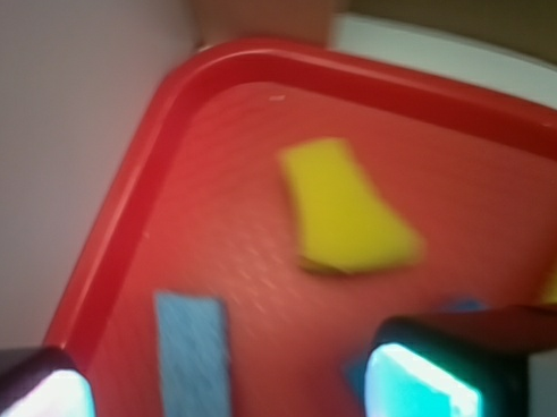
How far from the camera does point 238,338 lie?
169mm

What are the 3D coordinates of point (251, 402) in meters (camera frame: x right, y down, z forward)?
(-0.011, 0.087, 0.162)

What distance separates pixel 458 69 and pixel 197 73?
0.440 ft

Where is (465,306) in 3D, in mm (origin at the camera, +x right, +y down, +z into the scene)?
(84, 44, 172)

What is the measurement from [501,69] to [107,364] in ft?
0.81

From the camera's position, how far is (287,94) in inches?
8.00

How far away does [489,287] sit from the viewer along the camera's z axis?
174 mm

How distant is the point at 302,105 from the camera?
0.20 metres

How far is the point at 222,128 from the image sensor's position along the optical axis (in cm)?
19.8

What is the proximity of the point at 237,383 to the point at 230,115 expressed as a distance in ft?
0.44

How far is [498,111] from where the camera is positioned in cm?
18.3

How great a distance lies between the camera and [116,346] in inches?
6.66

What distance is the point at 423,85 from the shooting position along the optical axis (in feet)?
0.61

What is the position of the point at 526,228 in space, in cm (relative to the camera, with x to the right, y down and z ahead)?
(11.7, 0.9, 18.2)

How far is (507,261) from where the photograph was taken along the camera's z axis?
0.18 m

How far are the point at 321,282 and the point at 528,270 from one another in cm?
9.4
